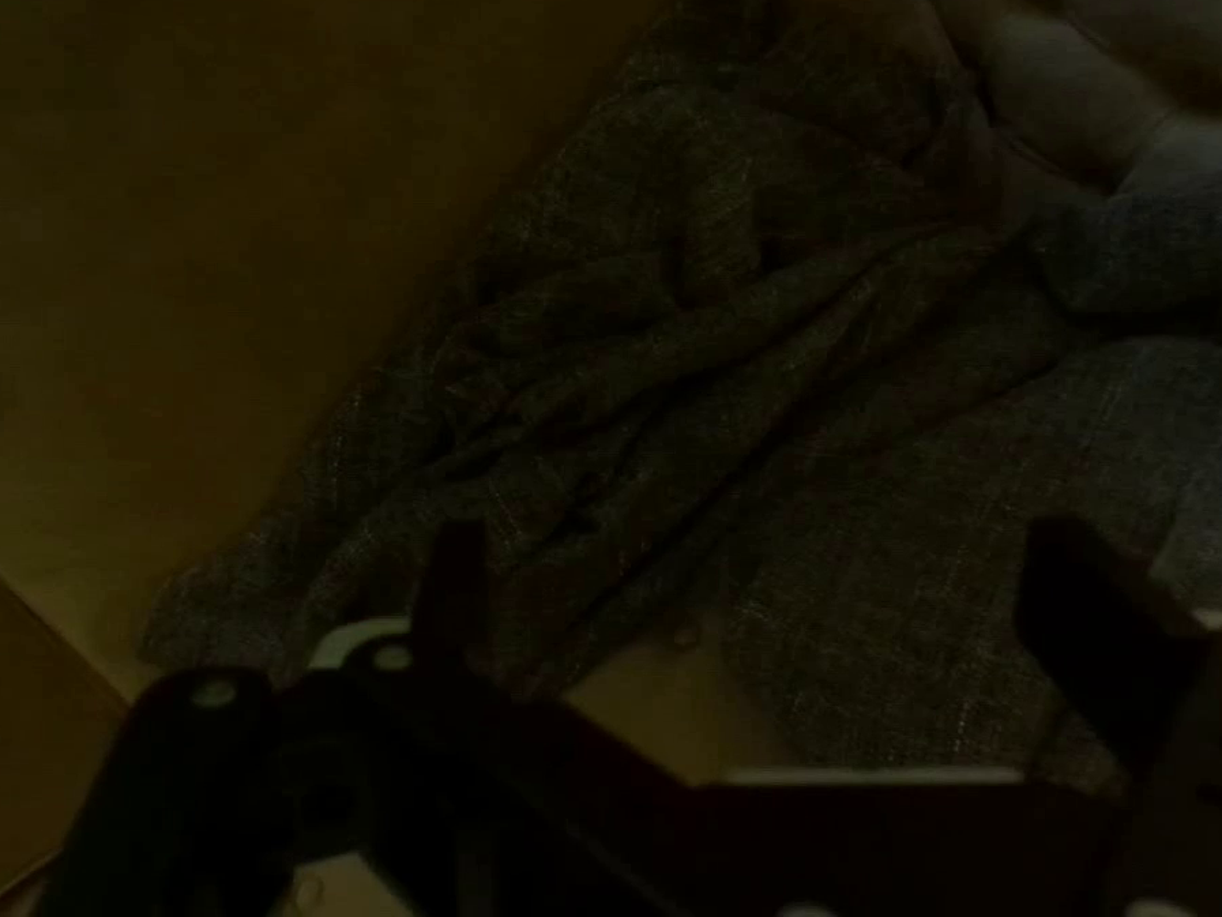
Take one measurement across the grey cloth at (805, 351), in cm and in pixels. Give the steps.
True span: about 44.5 cm
Opposite edges: (754, 697), (853, 34)
Apparent span = sqrt((853 - 754)^2 + (697 - 34)^2) = 670 px
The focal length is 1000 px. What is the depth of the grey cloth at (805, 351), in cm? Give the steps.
Depth = focal length * true span / apparent span = 1000 * 44.5 / 670 = 66.4 cm
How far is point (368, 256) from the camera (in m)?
0.672
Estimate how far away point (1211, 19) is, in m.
0.565
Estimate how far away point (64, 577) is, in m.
0.708
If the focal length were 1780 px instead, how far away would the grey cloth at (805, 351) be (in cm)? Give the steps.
Depth = focal length * true span / apparent span = 1780 * 44.5 / 670 = 118.2 cm
